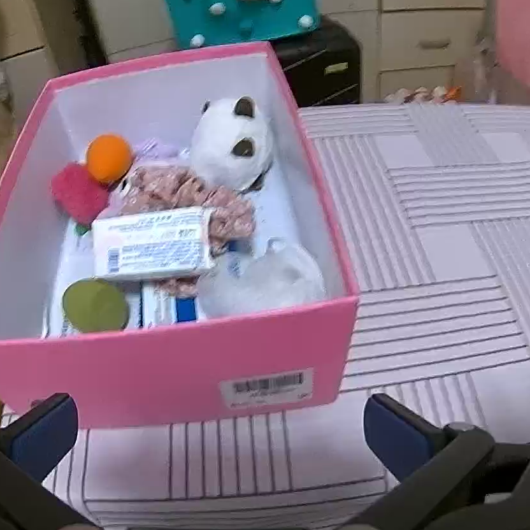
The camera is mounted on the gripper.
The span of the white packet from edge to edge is 4 cm.
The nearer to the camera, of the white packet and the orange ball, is the white packet.
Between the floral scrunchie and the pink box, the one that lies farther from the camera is the floral scrunchie.
